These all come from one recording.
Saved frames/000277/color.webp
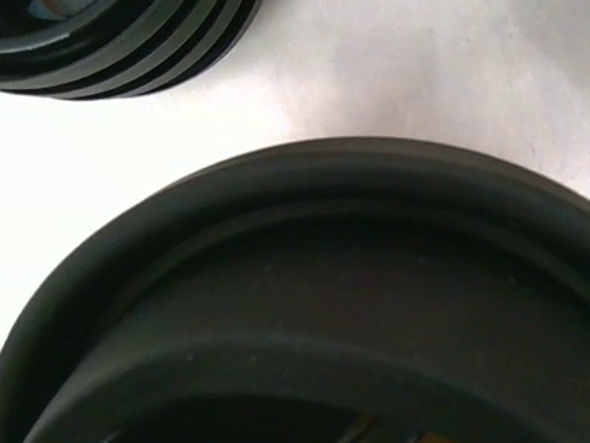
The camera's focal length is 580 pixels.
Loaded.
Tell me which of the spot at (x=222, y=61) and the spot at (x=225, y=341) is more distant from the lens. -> The spot at (x=222, y=61)
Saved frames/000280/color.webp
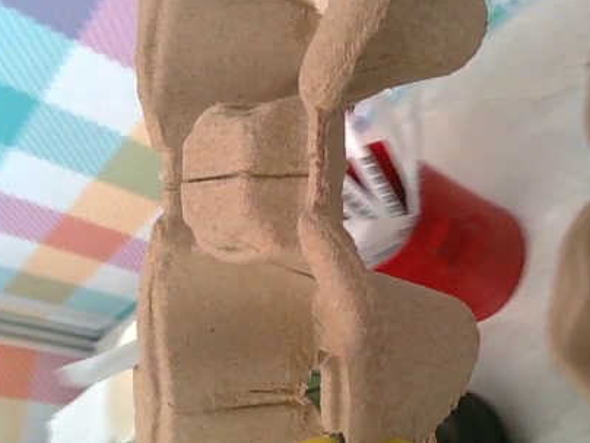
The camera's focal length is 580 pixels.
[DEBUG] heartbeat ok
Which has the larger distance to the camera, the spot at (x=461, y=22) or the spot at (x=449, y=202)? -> The spot at (x=449, y=202)
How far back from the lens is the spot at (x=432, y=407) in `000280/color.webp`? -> 9.3 cm
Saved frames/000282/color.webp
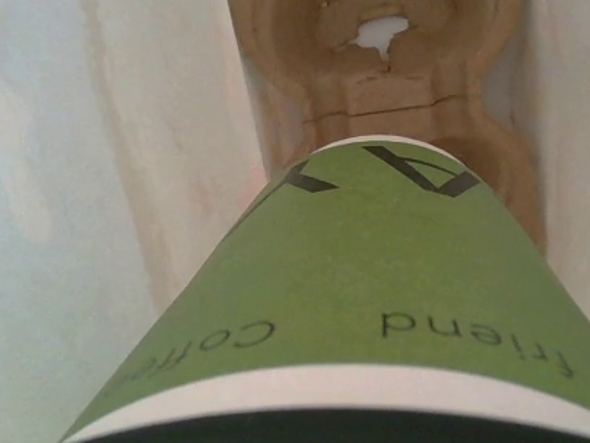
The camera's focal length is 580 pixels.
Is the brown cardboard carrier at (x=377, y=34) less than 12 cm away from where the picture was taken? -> No
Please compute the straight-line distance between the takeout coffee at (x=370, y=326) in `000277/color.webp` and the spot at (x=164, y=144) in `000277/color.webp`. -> 14.7 cm
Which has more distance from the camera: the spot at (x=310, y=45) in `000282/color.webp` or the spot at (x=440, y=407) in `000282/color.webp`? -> The spot at (x=310, y=45) in `000282/color.webp`
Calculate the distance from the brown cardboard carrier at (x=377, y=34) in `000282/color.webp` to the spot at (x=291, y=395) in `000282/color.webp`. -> 20.8 cm
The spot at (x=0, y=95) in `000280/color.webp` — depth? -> 58.1 cm
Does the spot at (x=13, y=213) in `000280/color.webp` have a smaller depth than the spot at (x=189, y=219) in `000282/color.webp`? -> No
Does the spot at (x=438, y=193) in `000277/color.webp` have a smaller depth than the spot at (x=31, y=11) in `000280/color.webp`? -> Yes
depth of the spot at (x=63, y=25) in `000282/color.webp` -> 29.0 cm
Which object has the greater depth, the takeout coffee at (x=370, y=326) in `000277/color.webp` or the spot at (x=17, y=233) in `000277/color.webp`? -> The spot at (x=17, y=233) in `000277/color.webp`
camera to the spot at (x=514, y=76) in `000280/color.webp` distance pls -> 44.6 cm
